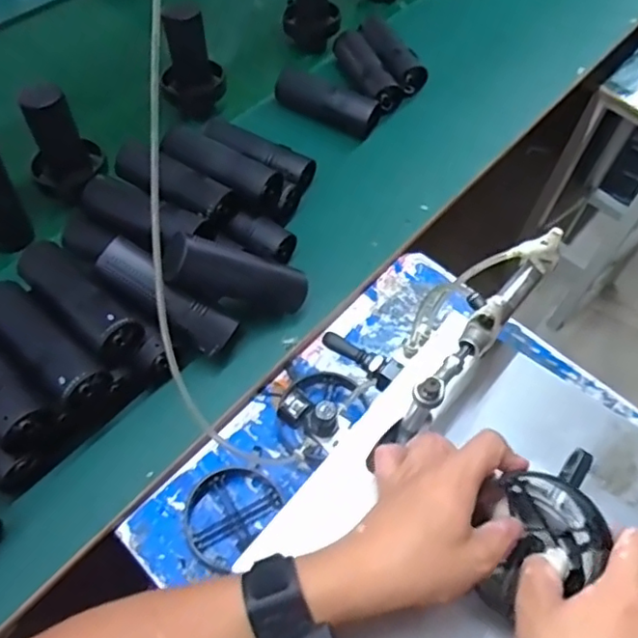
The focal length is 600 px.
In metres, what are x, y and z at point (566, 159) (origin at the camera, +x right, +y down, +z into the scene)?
(0.552, -0.360, 1.372)

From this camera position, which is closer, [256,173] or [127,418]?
[127,418]

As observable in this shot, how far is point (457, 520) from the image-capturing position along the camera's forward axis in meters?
0.383

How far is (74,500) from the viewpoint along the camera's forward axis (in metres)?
0.581

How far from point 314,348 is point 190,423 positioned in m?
0.178

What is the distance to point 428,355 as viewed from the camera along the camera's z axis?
0.530m

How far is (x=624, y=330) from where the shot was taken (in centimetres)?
169.1

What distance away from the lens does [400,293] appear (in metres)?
0.782

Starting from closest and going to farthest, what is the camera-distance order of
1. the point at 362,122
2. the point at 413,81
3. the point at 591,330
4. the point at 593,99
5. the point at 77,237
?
1. the point at 77,237
2. the point at 362,122
3. the point at 413,81
4. the point at 593,99
5. the point at 591,330

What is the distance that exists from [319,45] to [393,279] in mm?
526

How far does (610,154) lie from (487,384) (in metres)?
1.263

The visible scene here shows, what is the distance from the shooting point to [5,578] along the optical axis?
1.764 feet

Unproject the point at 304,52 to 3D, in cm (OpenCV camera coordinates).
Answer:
(-2.7, -48.5, 106.7)

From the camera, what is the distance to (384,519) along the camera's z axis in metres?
0.394

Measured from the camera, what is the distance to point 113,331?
0.577m

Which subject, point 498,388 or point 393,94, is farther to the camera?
point 393,94

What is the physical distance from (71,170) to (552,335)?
1.311 m

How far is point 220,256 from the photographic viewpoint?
0.617 m

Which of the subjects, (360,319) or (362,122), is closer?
(360,319)

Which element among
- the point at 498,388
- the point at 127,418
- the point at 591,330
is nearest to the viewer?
the point at 498,388

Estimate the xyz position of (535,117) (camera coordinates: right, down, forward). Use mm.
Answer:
(349, -329, 986)

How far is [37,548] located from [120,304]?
0.813 ft

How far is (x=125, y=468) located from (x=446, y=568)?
356 mm
